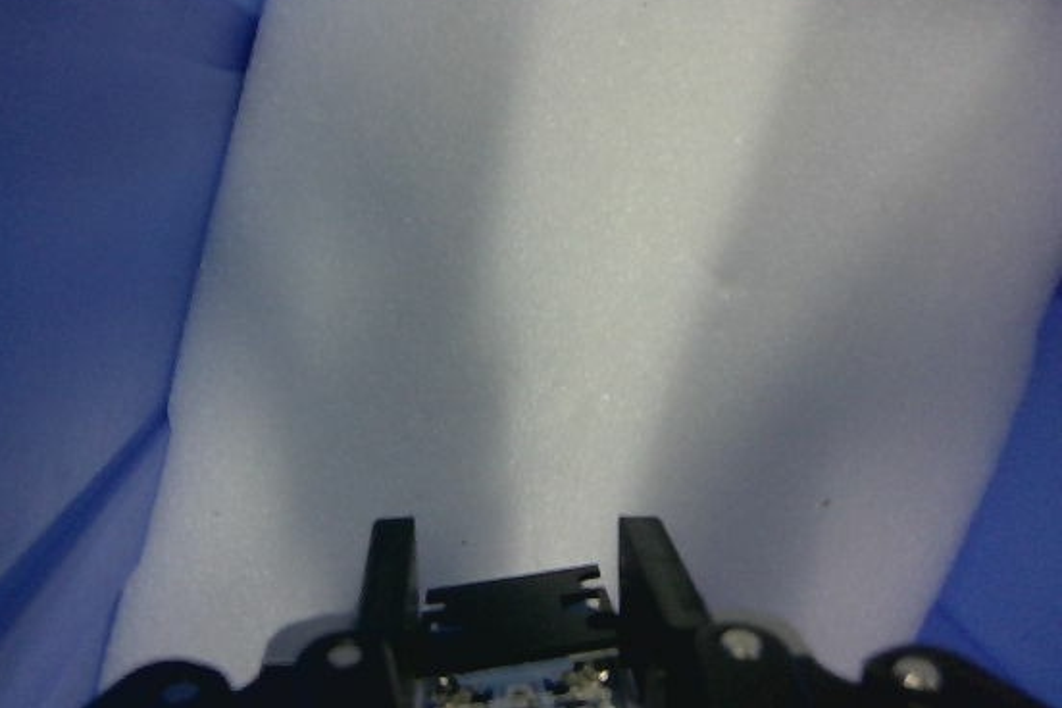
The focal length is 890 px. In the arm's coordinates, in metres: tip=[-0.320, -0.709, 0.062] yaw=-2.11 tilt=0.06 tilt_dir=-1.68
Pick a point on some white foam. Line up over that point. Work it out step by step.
White foam: at (641, 195)
Where the gripper would land: (516, 572)
Gap right in the image ≈ 0.029 m
Gap up in the image ≈ 0.066 m
Image right, in the arm's axes = (cos(yaw), sin(yaw)) = (cos(-2.11), sin(-2.11)) = (-0.513, -0.858)
Image up, in the arm's axes = (-sin(yaw), cos(yaw)) = (0.858, -0.513)
Move = gap right * image right + gap up * image up = 0.029 * (-0.513, -0.858) + 0.066 * (0.858, -0.513) = (0.042, -0.059) m
Goal = tip + move = (-0.320, -0.709) + (0.042, -0.059) = (-0.278, -0.768) m
Length of the move = sqrt(0.042^2 + (-0.059)^2) = 0.072 m
Lined up before moving (within 0.02 m)? 0.072 >= 0.02, so no
